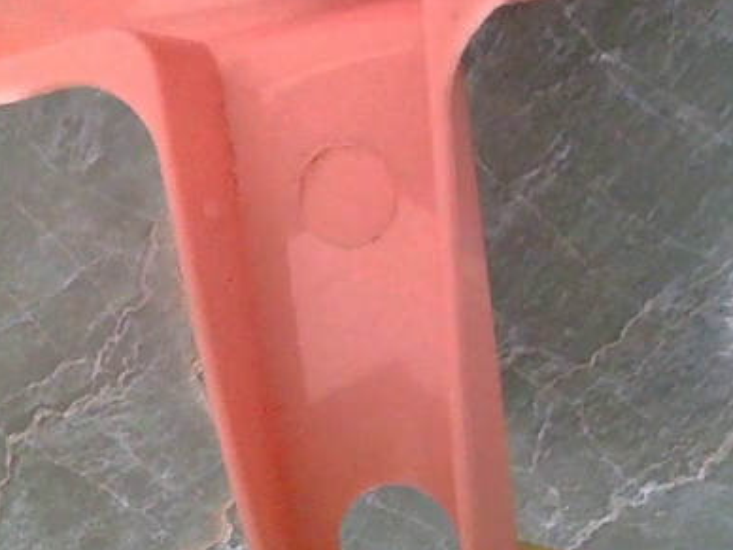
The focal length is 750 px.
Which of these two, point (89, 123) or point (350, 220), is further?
point (89, 123)

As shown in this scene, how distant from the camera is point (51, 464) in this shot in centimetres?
13.6

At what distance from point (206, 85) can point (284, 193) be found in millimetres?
12

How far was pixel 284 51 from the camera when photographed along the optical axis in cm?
6.7

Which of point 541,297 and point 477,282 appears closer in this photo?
point 477,282

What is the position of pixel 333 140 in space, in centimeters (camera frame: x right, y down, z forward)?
(-0.3, -1.2, 6.8)

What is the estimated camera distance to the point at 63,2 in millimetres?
101

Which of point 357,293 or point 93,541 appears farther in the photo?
point 93,541

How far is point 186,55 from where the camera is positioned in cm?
6.5

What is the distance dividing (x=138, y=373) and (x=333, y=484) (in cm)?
6.2

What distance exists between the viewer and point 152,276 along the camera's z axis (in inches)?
4.68

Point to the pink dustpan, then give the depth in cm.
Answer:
(348, 333), 7.1 cm

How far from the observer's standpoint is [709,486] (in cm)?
10.7

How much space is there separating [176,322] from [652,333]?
73mm

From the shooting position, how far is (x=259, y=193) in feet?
0.23

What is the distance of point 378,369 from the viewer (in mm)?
71

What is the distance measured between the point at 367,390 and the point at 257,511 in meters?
0.01

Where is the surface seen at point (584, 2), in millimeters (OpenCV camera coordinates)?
(27, -34, 93)
